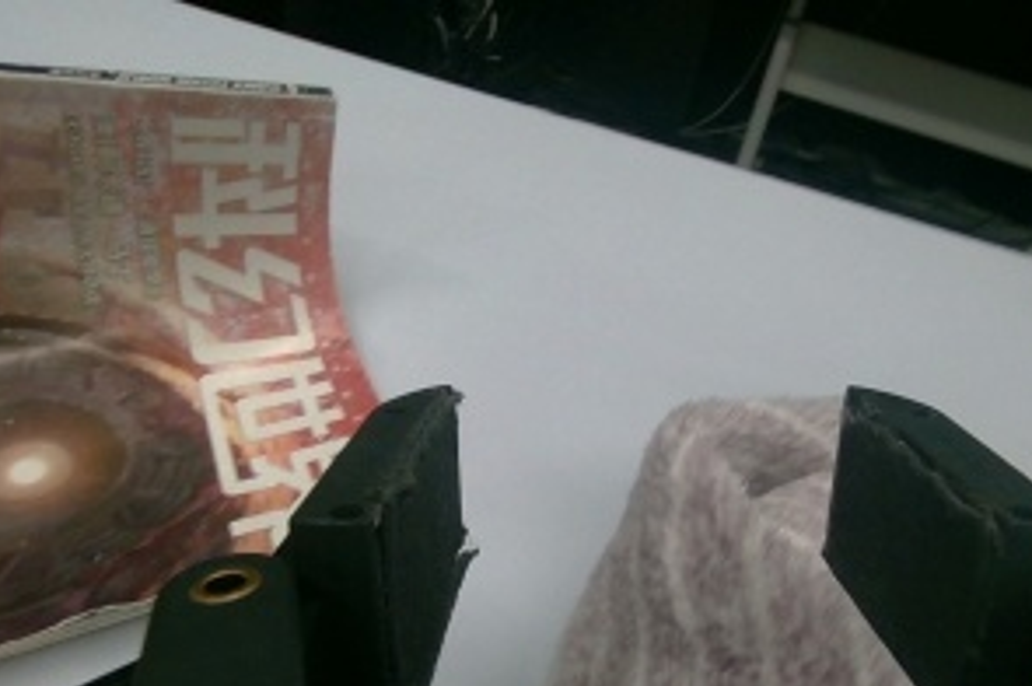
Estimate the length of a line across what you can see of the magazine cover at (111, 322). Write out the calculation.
Actual size: about 14.4 cm
Endpoints: (111, 71), (111, 621)
Size in the image = 621 - 71 = 550 px
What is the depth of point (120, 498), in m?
0.21
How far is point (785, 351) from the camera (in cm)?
32.5
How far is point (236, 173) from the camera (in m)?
0.23
